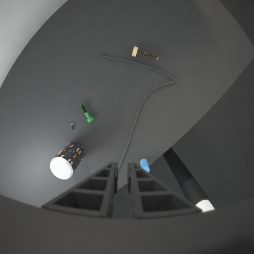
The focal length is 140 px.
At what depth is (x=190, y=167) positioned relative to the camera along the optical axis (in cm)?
130.3

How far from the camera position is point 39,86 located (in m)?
0.39

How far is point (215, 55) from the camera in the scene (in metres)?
0.36

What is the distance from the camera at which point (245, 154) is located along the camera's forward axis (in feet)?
4.22

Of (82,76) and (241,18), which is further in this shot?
(241,18)

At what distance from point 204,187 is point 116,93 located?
61.88 inches

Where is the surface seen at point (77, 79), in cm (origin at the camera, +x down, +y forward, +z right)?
(-13.9, 38.4, -14.4)

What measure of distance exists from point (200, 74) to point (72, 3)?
18.82 inches

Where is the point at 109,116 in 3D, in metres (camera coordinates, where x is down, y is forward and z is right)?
(-0.029, 0.411, -0.051)

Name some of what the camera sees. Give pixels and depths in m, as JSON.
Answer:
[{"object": "bolt", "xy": [87, 113], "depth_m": 0.395}, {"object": "cylinder", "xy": [144, 165], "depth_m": 0.404}, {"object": "can", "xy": [67, 160], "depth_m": 0.318}]

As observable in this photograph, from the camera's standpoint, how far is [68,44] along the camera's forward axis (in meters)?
0.36

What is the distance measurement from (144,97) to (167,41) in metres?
0.19

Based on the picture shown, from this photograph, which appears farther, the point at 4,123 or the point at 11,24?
the point at 4,123

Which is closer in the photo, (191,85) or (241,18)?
(191,85)

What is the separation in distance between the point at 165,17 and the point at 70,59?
1.057 feet

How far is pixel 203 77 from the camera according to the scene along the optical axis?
0.38m

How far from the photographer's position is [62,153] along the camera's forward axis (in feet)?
1.10

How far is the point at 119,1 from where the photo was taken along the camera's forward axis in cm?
32.3
